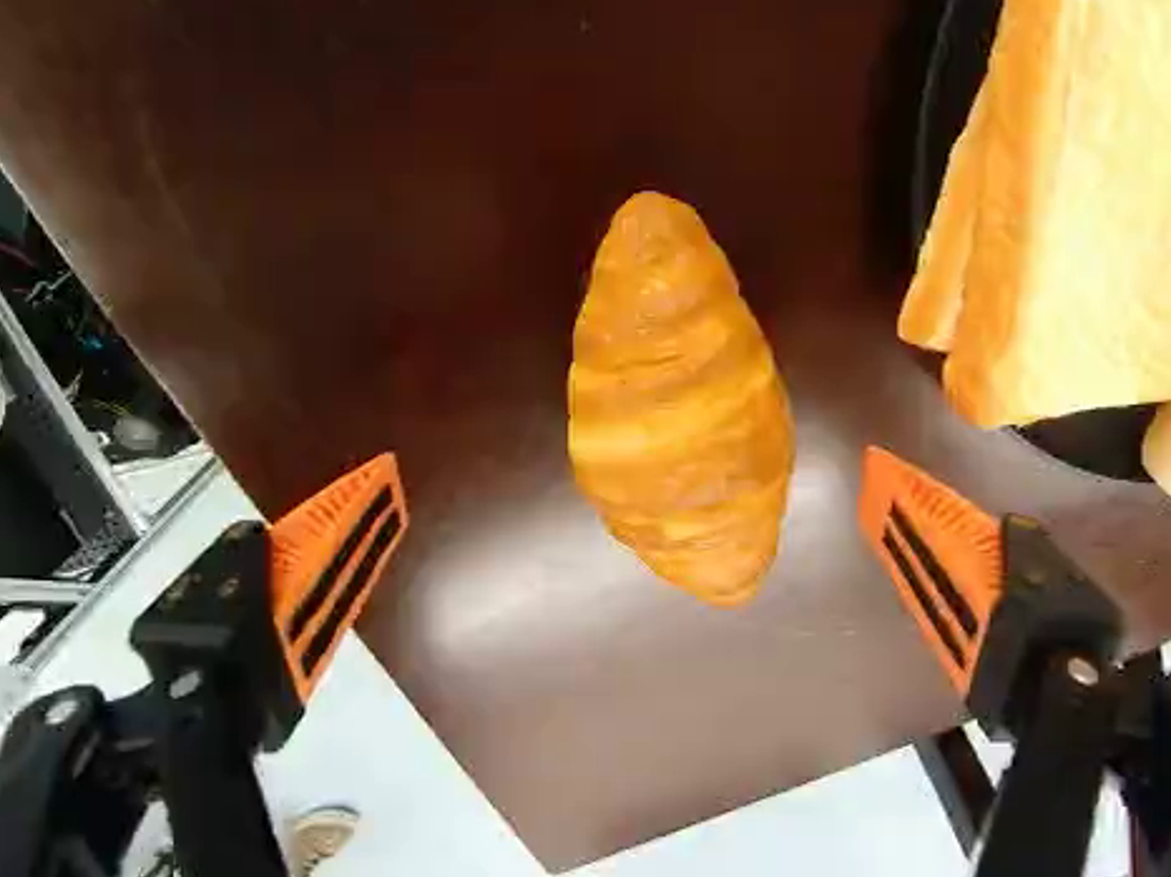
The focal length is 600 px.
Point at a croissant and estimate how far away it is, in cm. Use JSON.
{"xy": [674, 390], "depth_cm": 15.9}
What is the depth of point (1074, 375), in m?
0.15
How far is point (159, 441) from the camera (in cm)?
88.7
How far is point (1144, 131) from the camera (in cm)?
14.0
